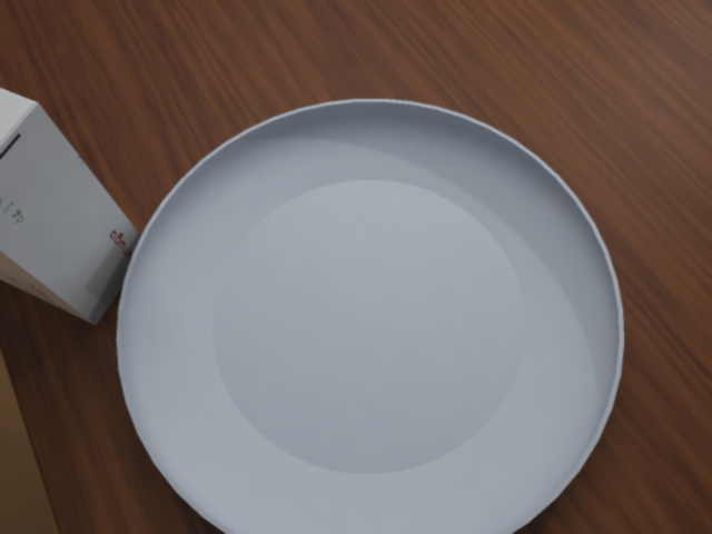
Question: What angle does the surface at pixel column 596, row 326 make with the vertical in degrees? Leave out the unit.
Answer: 56

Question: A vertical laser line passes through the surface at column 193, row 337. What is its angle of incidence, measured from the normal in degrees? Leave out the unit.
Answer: 13

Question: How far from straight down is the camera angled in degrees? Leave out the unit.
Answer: 25

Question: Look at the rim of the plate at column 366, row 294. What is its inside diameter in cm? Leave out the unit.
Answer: 20

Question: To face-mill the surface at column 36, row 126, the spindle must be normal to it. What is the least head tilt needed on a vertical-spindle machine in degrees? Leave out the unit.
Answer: 90

